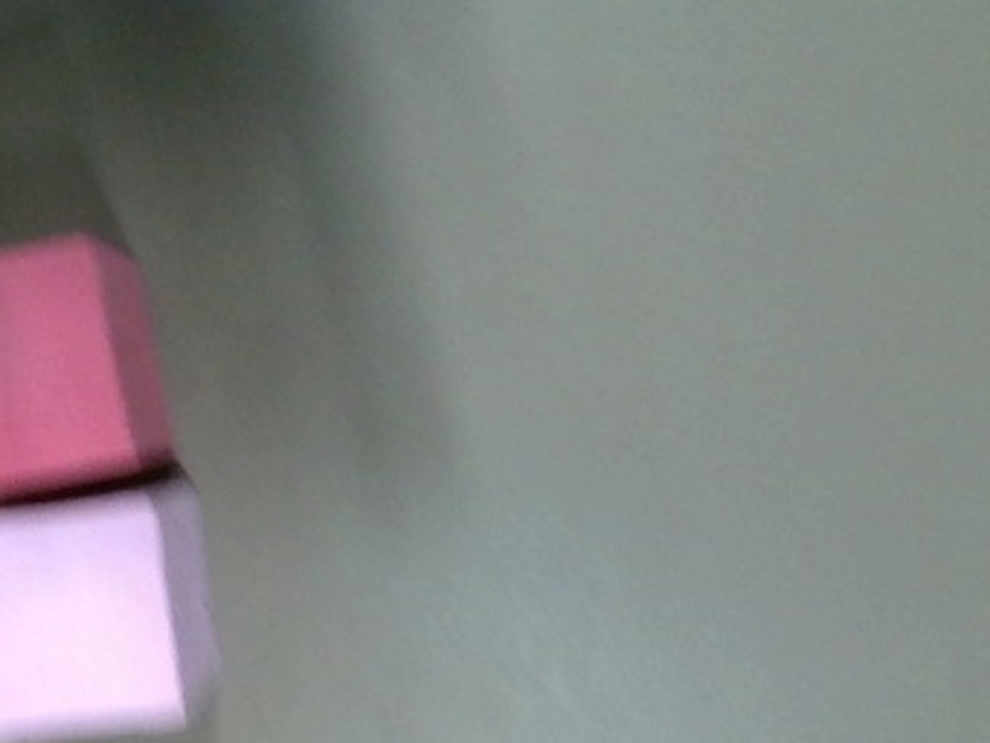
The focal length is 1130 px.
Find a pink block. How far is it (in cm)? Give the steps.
Position in the image: (24, 355)
Edge pixels: (0, 249), (47, 488)
Span in the image = sqrt((47 - 0)**2 + (488 - 249)**2) = 244 px
Physical span ~ 6.4 cm
Depth = focal length * physical span / span in the image = 1130 * 6.4 / 244 = 29.6 cm
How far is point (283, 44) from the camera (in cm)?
34.2
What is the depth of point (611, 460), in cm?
35.7
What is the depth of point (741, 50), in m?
0.344
